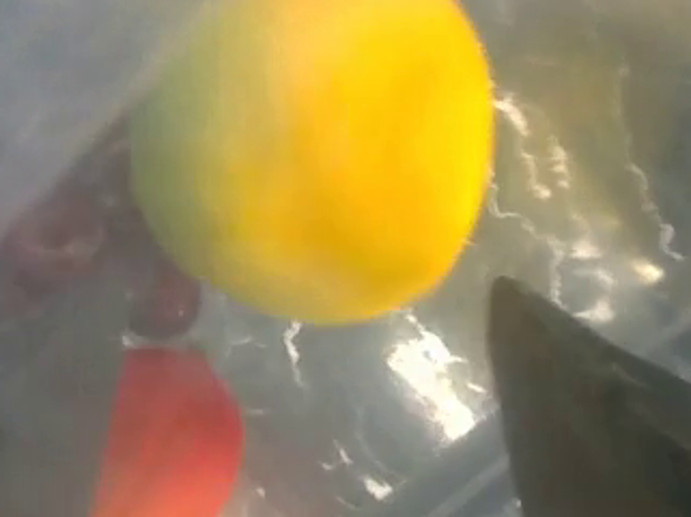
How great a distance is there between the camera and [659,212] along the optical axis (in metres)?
0.301

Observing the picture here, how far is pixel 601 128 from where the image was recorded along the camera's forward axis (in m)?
0.284

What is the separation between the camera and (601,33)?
0.272m

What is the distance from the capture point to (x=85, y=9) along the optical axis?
0.199m

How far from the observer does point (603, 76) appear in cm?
27.8

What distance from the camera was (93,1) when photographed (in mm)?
199

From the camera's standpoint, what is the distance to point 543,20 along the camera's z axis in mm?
264

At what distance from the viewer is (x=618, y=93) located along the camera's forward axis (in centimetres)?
28.1

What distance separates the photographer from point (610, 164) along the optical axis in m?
0.289
